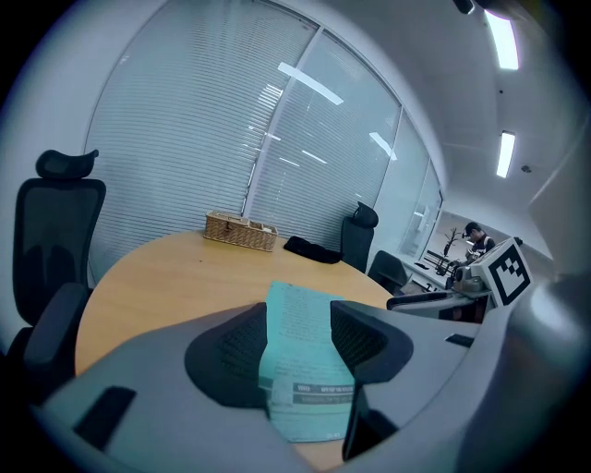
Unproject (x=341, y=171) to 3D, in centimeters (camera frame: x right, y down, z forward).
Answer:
(31.9, -45.9, 90.8)

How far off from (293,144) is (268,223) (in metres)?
0.48

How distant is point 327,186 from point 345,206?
24.7cm

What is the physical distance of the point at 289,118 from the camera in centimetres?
64.2

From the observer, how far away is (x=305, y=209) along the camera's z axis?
90.0 centimetres

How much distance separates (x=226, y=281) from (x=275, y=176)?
61.8 cm

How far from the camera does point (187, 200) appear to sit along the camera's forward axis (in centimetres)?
58.4

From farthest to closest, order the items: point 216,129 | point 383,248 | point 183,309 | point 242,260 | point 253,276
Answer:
point 383,248 > point 216,129 > point 242,260 > point 253,276 > point 183,309

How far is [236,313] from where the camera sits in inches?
2.77

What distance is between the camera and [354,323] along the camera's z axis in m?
0.07

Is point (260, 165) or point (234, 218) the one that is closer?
point (234, 218)

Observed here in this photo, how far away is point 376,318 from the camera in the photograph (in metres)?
0.06

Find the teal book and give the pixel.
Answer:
(300, 347)

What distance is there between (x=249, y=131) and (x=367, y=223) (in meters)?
1.01

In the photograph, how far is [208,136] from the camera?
1.688 feet

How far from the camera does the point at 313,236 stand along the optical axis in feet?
3.31

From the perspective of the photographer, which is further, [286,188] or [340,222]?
[340,222]

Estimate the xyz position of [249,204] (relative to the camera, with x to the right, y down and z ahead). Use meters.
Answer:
(-0.251, -0.172, 0.727)
